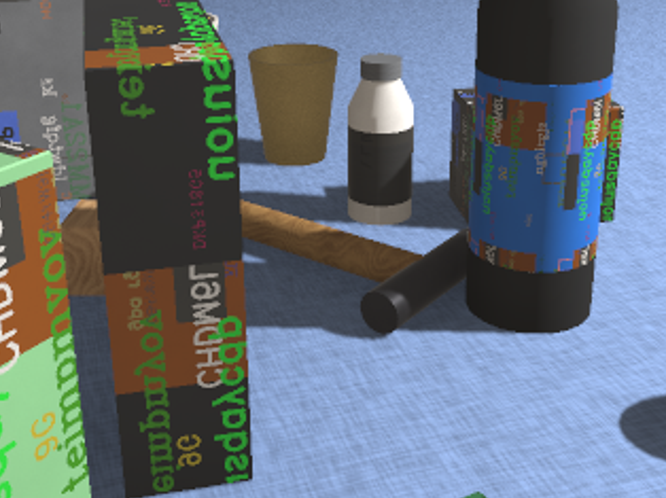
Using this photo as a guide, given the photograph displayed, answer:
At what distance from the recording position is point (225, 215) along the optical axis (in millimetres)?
400

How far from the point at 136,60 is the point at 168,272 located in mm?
89

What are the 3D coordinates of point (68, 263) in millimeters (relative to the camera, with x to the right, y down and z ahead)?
(-165, 9, 612)

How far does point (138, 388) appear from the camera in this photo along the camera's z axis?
424mm

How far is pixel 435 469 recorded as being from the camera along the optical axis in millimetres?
465

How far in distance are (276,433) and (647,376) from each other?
0.203 m

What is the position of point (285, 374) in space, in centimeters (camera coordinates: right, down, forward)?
(-2.6, 6.7, 53.8)

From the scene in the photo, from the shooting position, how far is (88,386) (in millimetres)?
529

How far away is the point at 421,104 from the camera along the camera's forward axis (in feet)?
3.235

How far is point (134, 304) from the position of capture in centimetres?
40.7

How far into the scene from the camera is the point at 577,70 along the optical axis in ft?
1.665

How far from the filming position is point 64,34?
2.325ft

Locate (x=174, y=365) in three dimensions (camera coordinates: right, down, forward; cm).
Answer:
(-6.8, 4.9, 42.4)

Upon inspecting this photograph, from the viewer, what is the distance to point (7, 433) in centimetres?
32.8
